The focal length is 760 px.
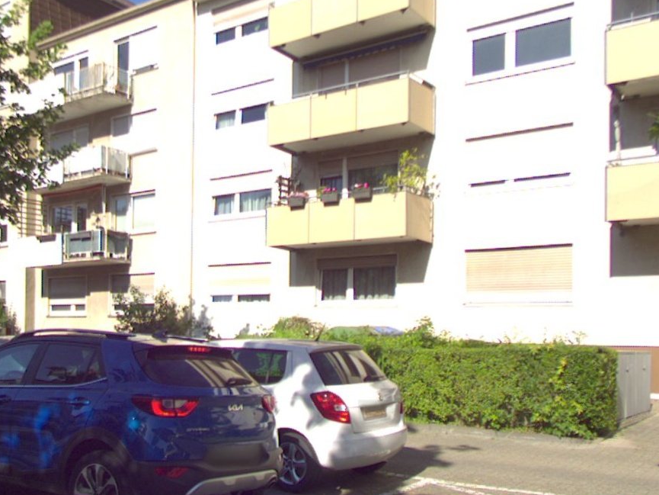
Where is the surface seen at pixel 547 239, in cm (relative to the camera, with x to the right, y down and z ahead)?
(487, -13, 1893)

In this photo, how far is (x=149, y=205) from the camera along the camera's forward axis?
25715 mm

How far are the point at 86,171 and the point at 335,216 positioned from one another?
10011 mm

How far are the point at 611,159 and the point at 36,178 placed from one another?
481 inches

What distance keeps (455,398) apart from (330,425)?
16.2 ft

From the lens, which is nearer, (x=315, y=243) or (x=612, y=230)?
(x=612, y=230)

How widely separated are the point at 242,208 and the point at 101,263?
571 centimetres

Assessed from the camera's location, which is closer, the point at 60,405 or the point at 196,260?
the point at 60,405

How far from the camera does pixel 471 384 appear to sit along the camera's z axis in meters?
11.7

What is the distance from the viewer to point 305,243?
21197 millimetres

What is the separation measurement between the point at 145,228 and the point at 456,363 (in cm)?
1606

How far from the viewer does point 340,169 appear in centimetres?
2195

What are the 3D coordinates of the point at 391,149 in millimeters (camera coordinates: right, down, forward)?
(1535, -2499, 21207)

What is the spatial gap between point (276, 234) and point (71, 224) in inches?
416

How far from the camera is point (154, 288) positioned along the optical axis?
25.0m

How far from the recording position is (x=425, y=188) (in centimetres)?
2031

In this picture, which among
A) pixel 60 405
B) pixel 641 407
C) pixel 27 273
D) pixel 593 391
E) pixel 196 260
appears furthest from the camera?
pixel 27 273

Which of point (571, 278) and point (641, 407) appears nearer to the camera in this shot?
point (641, 407)

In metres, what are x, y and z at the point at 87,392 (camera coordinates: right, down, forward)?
(-1.77, 1.03, 5.34)

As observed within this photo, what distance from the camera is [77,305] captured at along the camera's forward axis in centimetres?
2730

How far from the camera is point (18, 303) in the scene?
27.9m

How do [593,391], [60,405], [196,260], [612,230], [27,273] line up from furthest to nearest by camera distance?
[27,273] → [196,260] → [612,230] → [593,391] → [60,405]

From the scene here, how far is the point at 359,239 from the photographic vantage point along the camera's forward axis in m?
19.9
